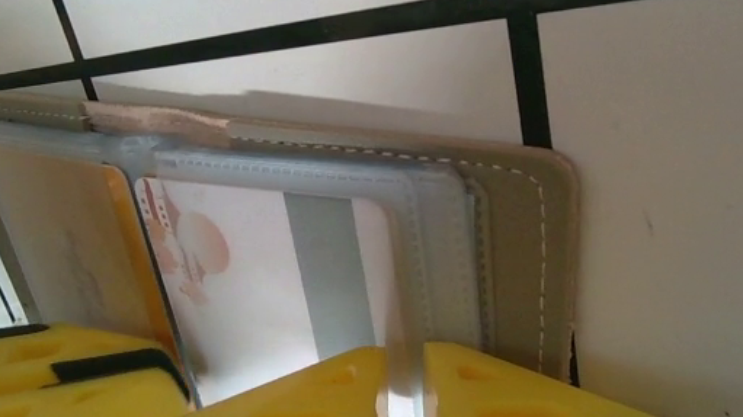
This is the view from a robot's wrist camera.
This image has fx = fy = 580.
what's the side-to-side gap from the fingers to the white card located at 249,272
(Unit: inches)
Left by 1.1 in.
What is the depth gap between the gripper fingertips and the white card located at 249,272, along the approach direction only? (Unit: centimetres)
1.6 cm.
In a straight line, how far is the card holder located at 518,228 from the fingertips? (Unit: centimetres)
3.2 cm.
